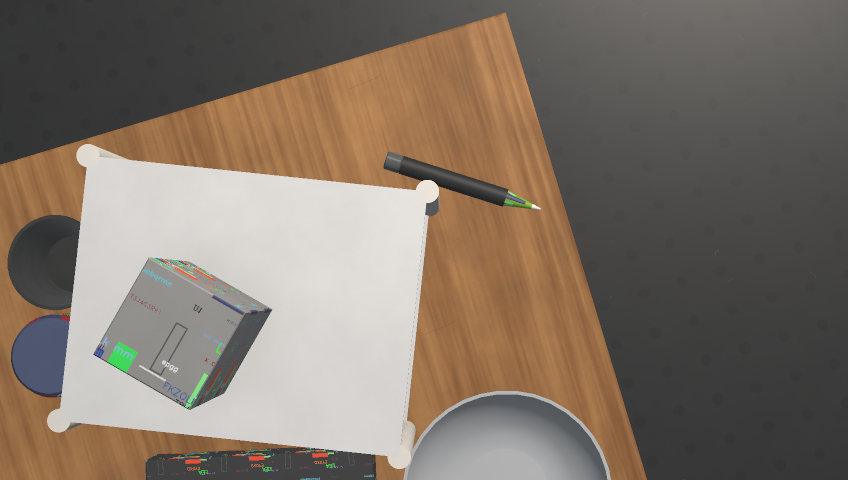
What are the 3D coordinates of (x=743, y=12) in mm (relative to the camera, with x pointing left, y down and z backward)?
(-394, -281, -2426)

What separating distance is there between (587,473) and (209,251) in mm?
440

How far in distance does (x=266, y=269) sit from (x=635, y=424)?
1028mm

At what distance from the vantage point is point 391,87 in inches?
69.34

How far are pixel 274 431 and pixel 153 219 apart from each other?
7.24 inches

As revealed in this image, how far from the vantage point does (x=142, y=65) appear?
7.976 ft

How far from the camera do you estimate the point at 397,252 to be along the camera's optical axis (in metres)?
1.480

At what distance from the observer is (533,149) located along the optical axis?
5.771 ft

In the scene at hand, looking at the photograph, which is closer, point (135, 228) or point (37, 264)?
point (135, 228)

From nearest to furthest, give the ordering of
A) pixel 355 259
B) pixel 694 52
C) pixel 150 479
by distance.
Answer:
pixel 355 259 < pixel 150 479 < pixel 694 52

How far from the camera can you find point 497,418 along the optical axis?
1.738 m

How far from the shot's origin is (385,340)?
147.9 centimetres

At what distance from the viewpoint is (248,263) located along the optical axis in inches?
58.31

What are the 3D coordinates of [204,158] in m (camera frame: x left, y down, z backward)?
(0.197, -0.073, -1.761)

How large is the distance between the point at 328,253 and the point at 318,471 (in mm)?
279

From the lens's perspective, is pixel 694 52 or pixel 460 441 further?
pixel 694 52

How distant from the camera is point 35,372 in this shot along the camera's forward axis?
1.661 meters

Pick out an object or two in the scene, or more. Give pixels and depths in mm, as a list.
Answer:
- box (182, 331): 1274 mm
- cup (45, 261): 1752 mm
